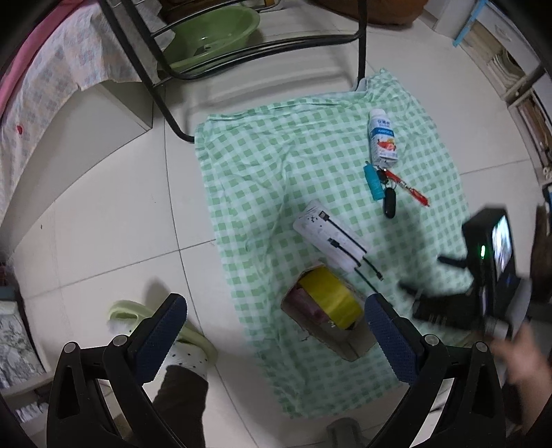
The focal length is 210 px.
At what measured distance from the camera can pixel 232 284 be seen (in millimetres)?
370

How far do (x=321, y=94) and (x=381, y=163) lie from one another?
0.188 meters

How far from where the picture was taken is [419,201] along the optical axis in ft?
1.158

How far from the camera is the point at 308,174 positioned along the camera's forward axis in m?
0.373

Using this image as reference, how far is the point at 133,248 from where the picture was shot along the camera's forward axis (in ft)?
1.287

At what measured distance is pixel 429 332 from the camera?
0.327 metres

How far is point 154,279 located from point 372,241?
43.5cm

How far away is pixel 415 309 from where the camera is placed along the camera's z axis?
0.556 feet

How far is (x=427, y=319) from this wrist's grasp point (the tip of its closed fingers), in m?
0.157

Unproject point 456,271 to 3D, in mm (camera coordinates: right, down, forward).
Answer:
(397, 85, 335)

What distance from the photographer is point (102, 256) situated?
397mm

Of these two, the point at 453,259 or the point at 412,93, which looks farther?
the point at 412,93

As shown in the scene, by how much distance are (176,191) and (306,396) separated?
49.5cm

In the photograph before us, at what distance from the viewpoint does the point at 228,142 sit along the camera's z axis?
0.376m

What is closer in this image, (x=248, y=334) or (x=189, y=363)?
(x=189, y=363)

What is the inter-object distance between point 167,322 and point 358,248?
0.325 m

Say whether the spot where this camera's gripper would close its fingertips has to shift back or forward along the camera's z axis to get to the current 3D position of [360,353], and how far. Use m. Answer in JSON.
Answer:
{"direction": "forward", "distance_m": 0.129}

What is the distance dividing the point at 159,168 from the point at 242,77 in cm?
29.5

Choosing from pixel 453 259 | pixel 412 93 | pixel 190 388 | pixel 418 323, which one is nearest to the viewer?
pixel 453 259

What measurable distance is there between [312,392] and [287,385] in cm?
5.3

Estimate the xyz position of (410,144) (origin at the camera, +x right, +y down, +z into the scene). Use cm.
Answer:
(29.2, -19.0, 36.2)

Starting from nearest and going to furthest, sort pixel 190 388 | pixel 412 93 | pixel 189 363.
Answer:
pixel 190 388
pixel 189 363
pixel 412 93

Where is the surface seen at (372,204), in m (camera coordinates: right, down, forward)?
(0.179, -0.051, 0.362)

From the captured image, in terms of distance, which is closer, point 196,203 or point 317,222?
point 317,222

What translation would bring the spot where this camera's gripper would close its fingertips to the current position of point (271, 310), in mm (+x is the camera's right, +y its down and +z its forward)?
(-7, 101, 225)

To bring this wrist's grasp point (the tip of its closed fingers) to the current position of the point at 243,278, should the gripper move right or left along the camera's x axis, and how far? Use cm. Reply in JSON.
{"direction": "left", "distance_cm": 5.7}

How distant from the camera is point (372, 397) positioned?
12.64 inches
